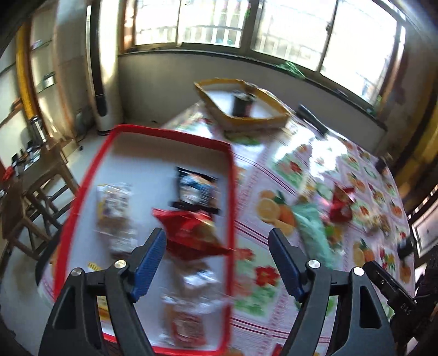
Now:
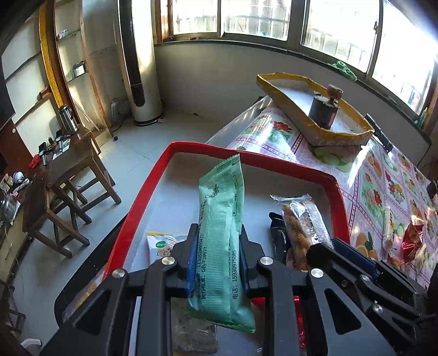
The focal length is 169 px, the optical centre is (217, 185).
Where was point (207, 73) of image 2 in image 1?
[165, 82]
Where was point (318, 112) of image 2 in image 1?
[237, 106]
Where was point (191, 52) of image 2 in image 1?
[151, 62]
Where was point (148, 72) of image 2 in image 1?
[111, 82]
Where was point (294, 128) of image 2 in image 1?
[214, 120]
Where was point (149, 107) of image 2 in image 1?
[111, 117]
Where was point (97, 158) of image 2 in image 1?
[65, 166]
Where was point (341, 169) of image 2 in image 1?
[249, 144]
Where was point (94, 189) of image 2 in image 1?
[63, 197]
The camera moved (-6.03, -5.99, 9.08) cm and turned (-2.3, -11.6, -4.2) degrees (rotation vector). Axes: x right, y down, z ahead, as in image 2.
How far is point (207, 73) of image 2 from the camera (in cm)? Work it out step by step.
Match in image 1: (165, 82)
Lens distortion: too large to triangulate
Estimated depth ≈ 126.2 cm
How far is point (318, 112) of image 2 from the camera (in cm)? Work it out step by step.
Match in image 1: (237, 106)
Lens distortion: too large to triangulate
Estimated depth ≈ 26.7 cm
